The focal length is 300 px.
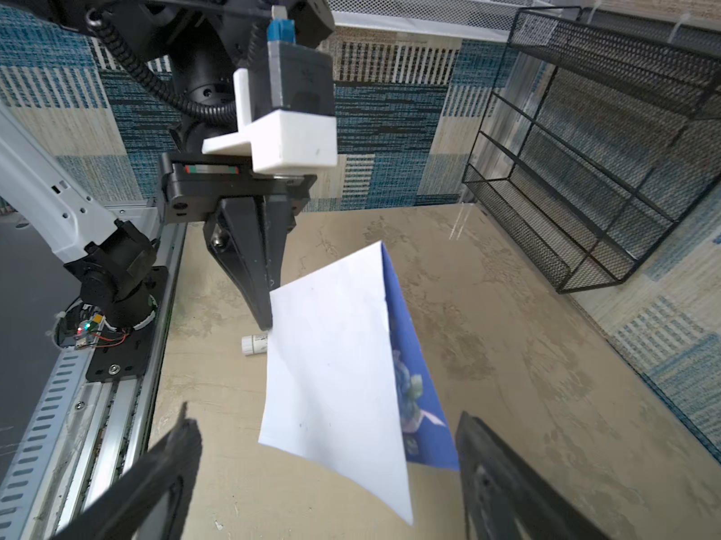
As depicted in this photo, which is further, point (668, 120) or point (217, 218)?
point (668, 120)

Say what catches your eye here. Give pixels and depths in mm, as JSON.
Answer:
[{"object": "letter", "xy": [328, 365], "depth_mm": 143}]

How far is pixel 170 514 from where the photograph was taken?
0.08 m

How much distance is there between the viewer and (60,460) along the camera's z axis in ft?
1.01

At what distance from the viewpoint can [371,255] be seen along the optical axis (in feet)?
0.39

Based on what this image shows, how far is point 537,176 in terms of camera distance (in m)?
0.67

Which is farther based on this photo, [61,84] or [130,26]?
[61,84]

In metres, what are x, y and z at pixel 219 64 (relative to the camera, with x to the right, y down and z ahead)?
(-0.096, -0.130, 0.194)

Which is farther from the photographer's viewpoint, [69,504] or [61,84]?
[61,84]

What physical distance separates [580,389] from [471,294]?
20.0 cm

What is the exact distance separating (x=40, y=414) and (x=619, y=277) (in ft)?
2.78

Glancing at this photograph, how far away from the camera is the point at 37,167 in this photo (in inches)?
10.87

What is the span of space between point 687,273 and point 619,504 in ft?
1.05

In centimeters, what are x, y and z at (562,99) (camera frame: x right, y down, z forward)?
(38.8, -31.2, 63.1)

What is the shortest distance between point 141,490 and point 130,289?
406 millimetres

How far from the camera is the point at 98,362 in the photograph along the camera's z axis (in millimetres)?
379

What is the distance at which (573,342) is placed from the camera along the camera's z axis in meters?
0.55

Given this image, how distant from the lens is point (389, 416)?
0.370ft
